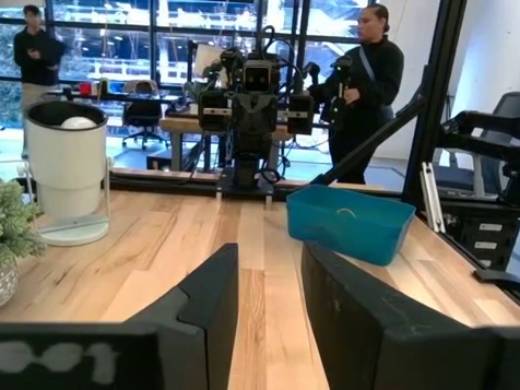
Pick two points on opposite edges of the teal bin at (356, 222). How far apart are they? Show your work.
Real size: about 18.0 cm
Edges: (288, 200), (403, 238)
Size in the image = sqrt((403 - 288)^2 + (238 - 200)^2) = 121 px
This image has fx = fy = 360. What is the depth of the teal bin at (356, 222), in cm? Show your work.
Distance = focal length * real size / size in the image = 360 * 18.0 / 121 = 53.6 cm
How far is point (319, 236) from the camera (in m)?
0.563
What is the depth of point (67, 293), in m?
0.413
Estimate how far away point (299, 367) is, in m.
0.327
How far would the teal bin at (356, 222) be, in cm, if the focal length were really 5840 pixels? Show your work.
Distance = focal length * real size / size in the image = 5840 * 18.0 / 121 = 868.8 cm
